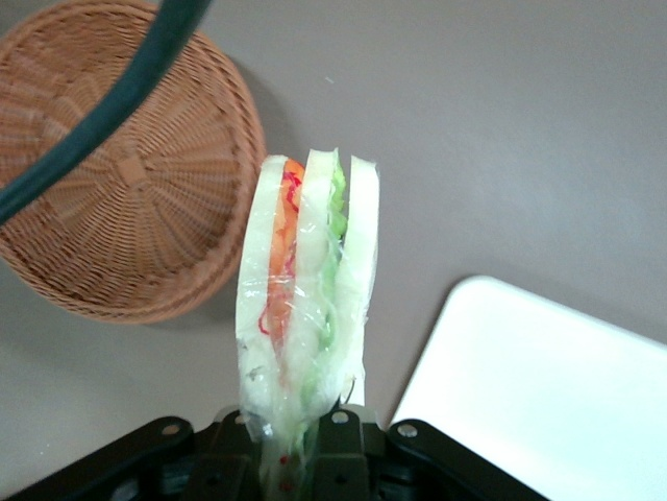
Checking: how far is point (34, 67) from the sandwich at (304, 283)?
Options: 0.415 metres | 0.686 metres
0.415 metres
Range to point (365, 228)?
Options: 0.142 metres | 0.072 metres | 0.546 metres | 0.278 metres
0.142 metres
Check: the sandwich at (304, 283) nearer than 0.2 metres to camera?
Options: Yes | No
Yes
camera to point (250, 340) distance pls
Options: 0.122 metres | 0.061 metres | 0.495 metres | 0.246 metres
0.122 metres
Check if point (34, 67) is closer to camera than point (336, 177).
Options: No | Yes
No
